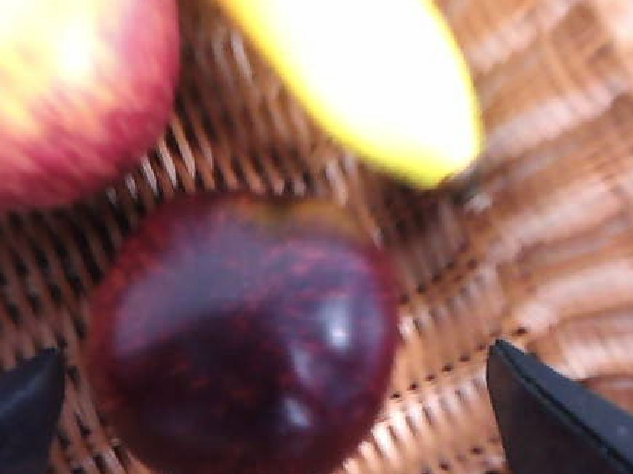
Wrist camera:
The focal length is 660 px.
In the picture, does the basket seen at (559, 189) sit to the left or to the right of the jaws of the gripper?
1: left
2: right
2
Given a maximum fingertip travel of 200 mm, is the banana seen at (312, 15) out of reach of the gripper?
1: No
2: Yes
1
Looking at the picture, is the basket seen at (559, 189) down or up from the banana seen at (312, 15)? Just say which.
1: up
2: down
2
